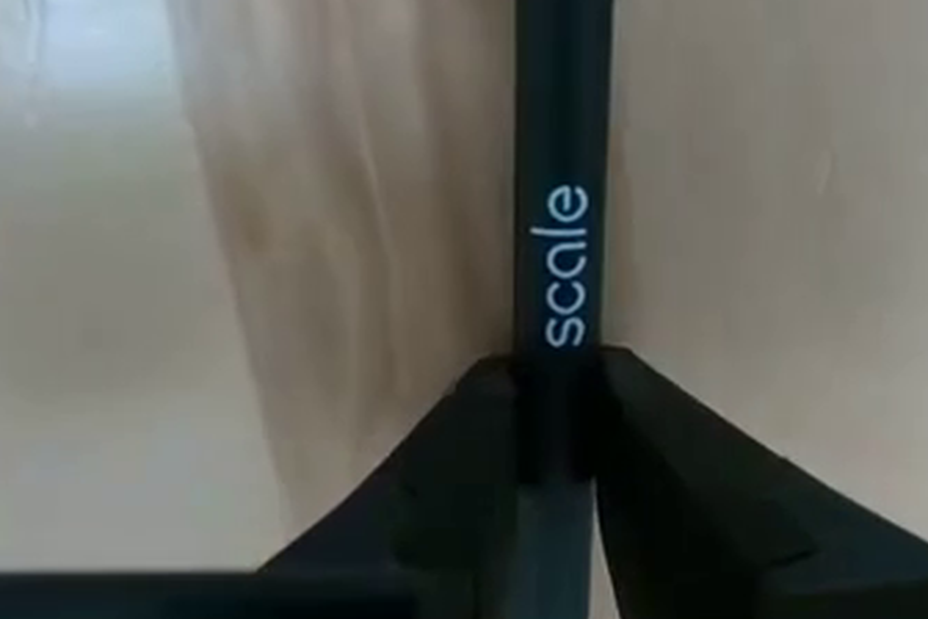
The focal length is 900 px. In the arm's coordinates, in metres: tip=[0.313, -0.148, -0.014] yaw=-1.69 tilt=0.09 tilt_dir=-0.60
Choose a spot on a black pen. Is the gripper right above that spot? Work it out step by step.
Black pen: pixel (559, 62)
Going straight down, the gripper lands at: (547, 395)
Gap right in the image ~ -0.001 m
Gap up in the image ~ 0.041 m
Image right, in the arm's axes = (cos(yaw), sin(yaw)) = (cos(-1.69), sin(-1.69)) = (-0.119, -0.993)
Image up, in the arm's axes = (-sin(yaw), cos(yaw)) = (0.993, -0.119)
Move = gap right * image right + gap up * image up = -0.001 * (-0.119, -0.993) + 0.041 * (0.993, -0.119) = (0.041, -0.004) m
New position = tip + move = (0.313, -0.148) + (0.041, -0.004) = (0.354, -0.152) m
Distance to move = sqrt(0.041**2 + (-0.004)**2) = 0.041 m
Lined up (within 0.02 m)? 0.041 >= 0.02, so no
